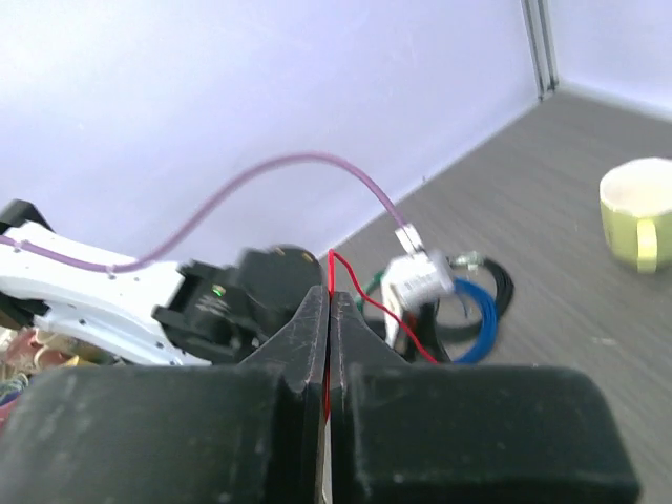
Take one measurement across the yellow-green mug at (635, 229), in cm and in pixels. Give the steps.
Actual size ≈ 12.1 cm
Endpoints: (635, 160), (635, 267)
Size in the image = 267 − 160 = 107 px
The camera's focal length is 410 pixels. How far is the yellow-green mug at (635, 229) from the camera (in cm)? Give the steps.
Distance = focal length × actual size / size in the image = 410 × 12.1 / 107 = 46.4 cm
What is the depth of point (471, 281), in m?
0.57
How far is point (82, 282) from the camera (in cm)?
36.2
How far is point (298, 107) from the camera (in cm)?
70.1
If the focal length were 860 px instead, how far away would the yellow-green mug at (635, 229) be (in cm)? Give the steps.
Distance = focal length × actual size / size in the image = 860 × 12.1 / 107 = 97.3 cm
